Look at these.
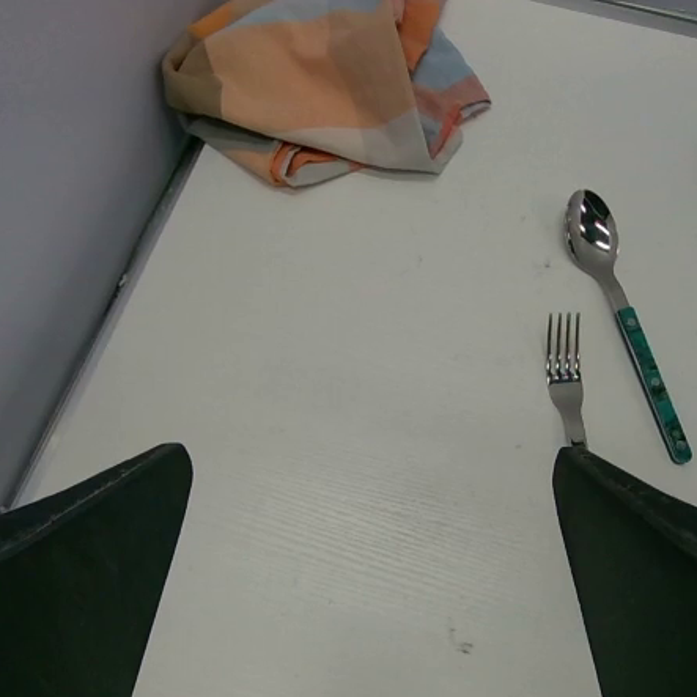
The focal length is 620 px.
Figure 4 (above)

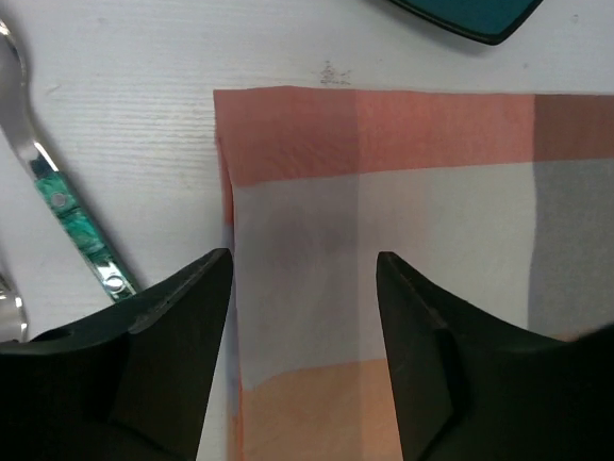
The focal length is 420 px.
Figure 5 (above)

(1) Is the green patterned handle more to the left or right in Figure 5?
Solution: left
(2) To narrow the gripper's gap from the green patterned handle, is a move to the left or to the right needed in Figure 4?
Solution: right
